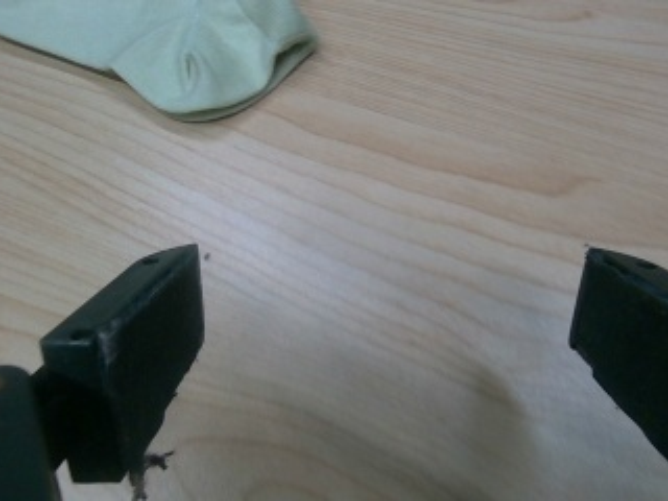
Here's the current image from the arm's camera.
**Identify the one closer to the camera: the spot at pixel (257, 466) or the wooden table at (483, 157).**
the spot at pixel (257, 466)

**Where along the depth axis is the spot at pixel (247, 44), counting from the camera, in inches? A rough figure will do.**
7 in

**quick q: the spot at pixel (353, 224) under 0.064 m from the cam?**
no

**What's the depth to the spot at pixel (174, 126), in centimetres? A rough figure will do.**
17 cm

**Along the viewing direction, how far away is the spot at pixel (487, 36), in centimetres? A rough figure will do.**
19 cm

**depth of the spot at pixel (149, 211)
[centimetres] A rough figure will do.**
15 cm

